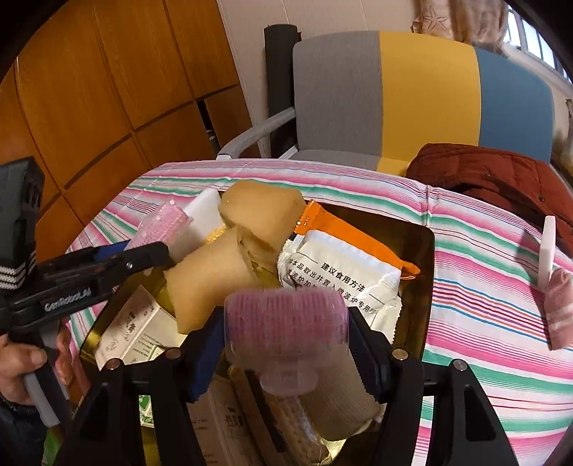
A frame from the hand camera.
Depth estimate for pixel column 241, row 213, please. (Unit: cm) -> 19.2
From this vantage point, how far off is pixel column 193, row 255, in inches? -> 7.1
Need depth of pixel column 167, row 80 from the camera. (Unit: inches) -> 27.1
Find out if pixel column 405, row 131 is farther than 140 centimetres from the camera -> no
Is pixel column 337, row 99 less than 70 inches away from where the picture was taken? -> yes
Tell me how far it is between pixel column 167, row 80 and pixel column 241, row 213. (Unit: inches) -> 41.5
